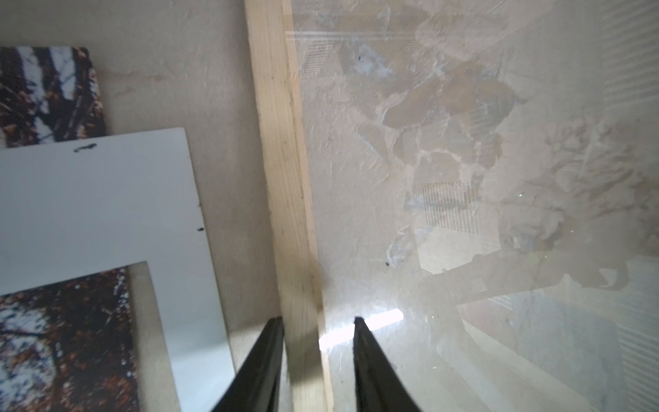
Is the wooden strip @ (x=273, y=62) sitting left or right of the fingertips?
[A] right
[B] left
B
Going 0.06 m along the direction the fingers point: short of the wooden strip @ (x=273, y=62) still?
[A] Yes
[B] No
B
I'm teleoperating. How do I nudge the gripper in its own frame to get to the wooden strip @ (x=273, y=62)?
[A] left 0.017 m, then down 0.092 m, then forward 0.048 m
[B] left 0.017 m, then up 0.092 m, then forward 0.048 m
B
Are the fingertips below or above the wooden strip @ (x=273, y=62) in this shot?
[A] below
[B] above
A
